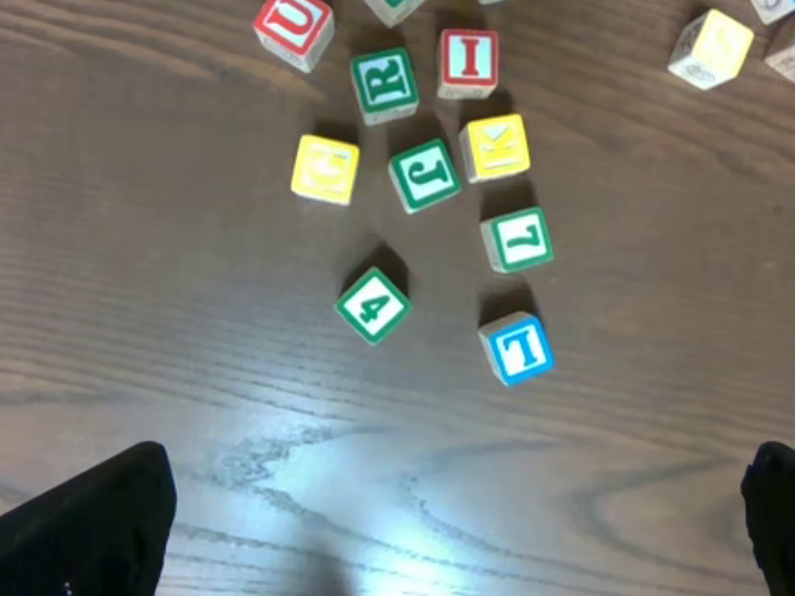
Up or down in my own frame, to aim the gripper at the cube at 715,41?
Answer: Up.
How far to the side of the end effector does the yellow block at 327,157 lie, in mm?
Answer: Left by 65 mm.
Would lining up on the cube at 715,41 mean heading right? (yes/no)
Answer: Yes.
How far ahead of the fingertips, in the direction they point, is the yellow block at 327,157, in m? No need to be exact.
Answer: 0.23 m.
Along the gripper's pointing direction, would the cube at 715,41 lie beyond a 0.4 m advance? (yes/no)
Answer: No.
